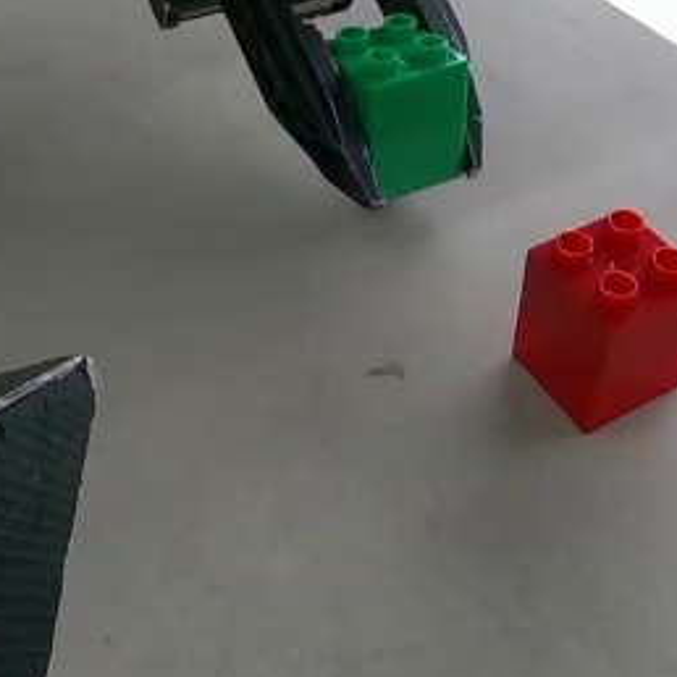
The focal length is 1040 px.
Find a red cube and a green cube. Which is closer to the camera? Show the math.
Red cube: pixel (612, 297), depth ≈ 21.3 cm
Green cube: pixel (402, 72), depth ≈ 26.5 cm
Comparison: 21.3 < 26.5
Closer: red cube
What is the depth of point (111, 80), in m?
0.334
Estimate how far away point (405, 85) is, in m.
0.264
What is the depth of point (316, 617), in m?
0.202
